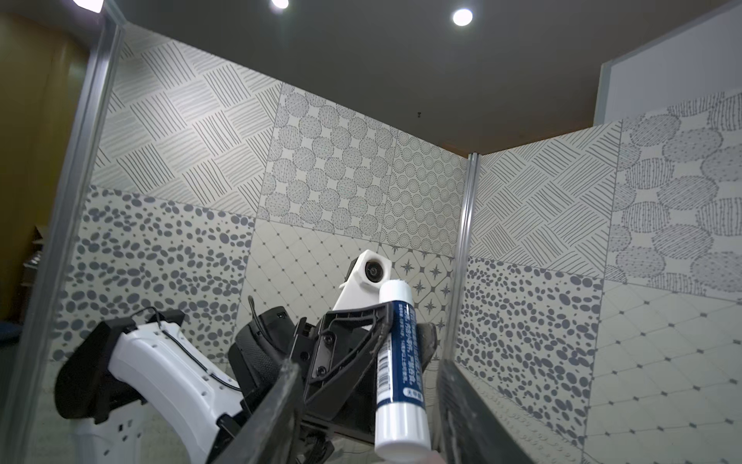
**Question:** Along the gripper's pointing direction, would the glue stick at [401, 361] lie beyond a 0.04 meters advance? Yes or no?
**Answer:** No.

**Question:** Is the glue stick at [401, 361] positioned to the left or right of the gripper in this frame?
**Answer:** Going by the photo, right.

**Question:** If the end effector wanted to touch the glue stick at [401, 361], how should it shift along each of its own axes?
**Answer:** It's 0.017 meters right, 0.031 meters down and 0.029 meters forward in the gripper's frame.

